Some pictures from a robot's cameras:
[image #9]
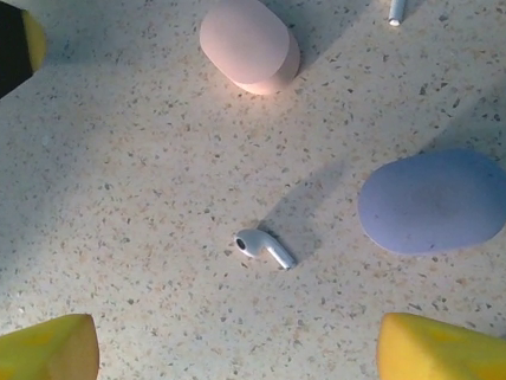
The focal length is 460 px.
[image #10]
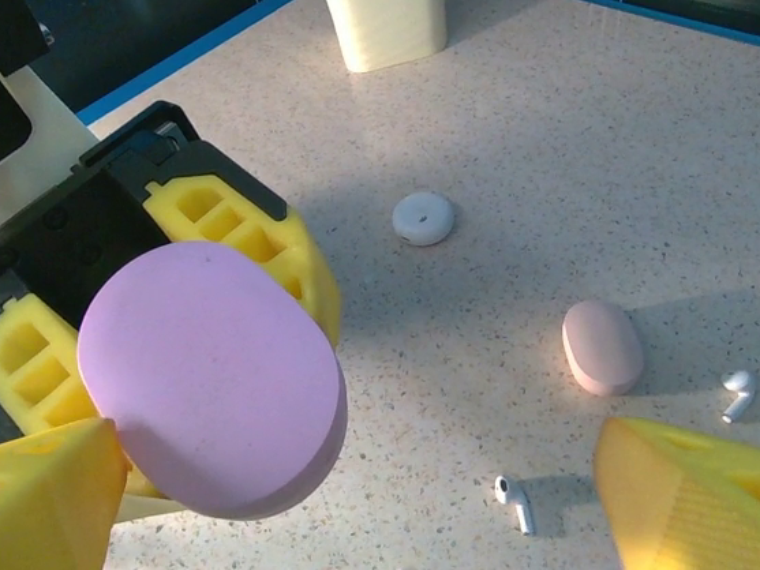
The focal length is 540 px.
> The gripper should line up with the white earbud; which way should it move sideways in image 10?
Right.
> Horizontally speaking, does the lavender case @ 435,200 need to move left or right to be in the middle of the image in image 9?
Left.
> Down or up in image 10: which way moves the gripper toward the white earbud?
Down.
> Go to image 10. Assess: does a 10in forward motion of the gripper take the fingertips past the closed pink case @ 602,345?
Yes.
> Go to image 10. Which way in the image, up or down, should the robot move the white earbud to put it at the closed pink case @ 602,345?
Up.
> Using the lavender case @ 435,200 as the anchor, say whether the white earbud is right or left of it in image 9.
Left.
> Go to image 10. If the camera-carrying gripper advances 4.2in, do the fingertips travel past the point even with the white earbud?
No.
